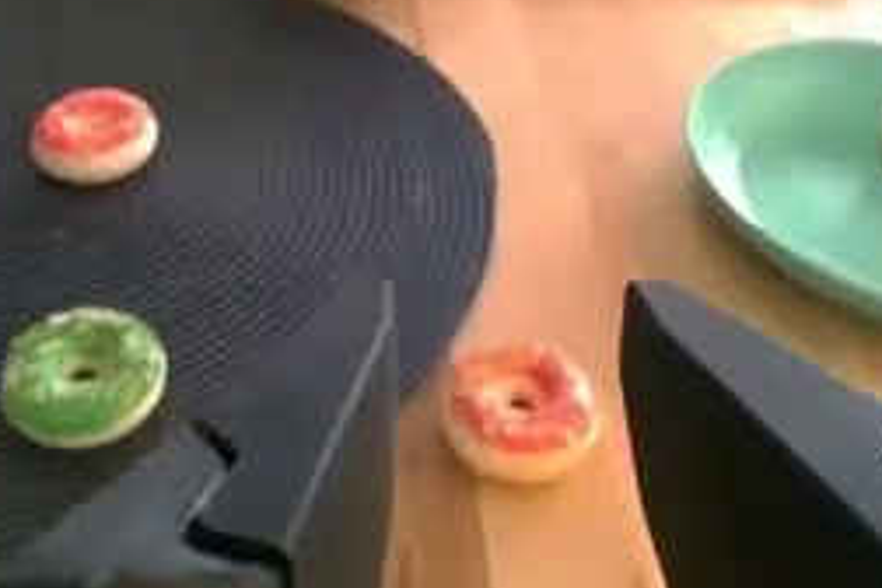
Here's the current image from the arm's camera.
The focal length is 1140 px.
Which is closer to the camera if you compare the small red-pink donut at 99,124 and the green donut at 85,369?
[A] the green donut
[B] the small red-pink donut

A

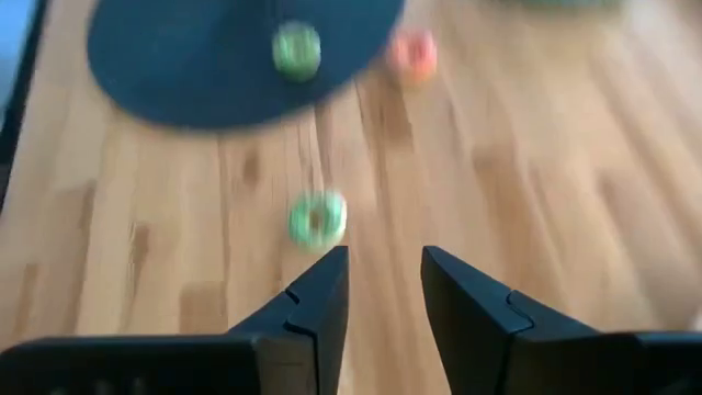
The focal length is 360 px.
Which is closer to the camera if you compare the green-frosted donut at 296,40 and the green donut at 318,214?
[A] the green-frosted donut
[B] the green donut

B

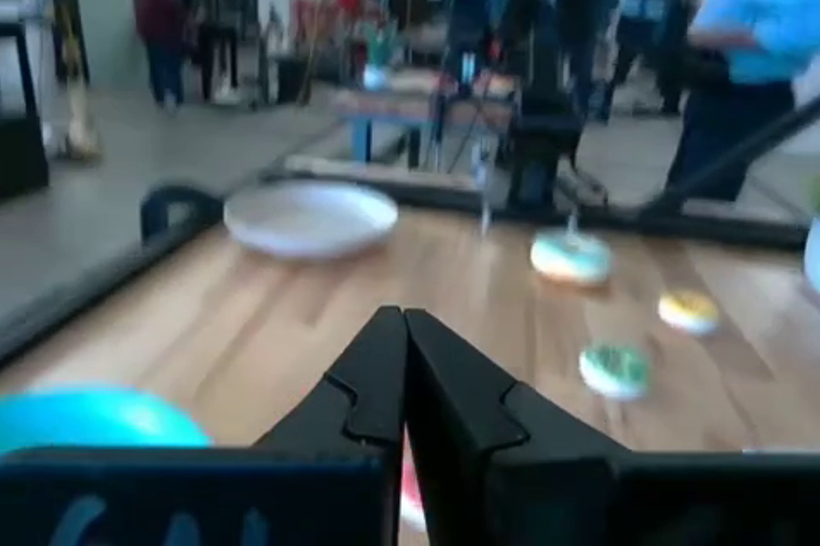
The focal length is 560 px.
Which is closer to the camera if you compare the yellow frosted donut at 688,307 and the white frosted donut at 569,255?
[A] the yellow frosted donut
[B] the white frosted donut

A

